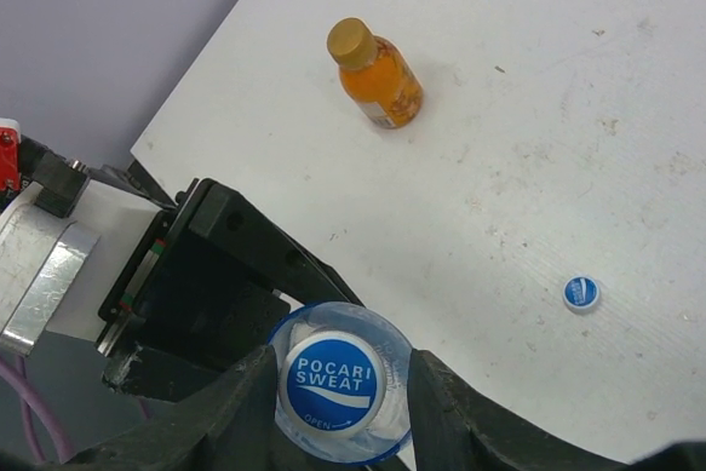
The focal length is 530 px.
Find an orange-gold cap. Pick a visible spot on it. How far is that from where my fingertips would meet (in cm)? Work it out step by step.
Where the fingertips would meet: pixel (340, 354), depth ~ 14.9 cm
Orange-gold cap: pixel (349, 41), depth ~ 46.6 cm
Ahead = object depth - fingertip depth = 46.6 - 14.9 = 31.7 cm
Right of the fingertips ~ 0.2 cm
Down from the fingertips ~ -23.9 cm
Straight-line distance = sqrt(ahead**2 + right**2 + down**2) = sqrt(31.7**2 + 0.2**2 + (-23.9)**2) = 39.7 cm
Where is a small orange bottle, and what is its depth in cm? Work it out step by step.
Position in the image: (378, 79)
Edges: (346, 91), (398, 54)
Apparent size = sqrt((398 - 346)**2 + (91 - 54)**2) = 64 px
Physical size ~ 6.0 cm
Distance = focal length * physical size / apparent size = 530 * 6.0 / 64 = 49.7 cm
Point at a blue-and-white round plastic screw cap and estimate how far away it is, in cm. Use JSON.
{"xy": [580, 293], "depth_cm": 43.4}
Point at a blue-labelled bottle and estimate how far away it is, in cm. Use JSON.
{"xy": [342, 348], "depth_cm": 14.7}
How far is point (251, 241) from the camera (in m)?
0.212
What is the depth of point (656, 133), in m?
0.446
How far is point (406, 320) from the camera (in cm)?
51.4
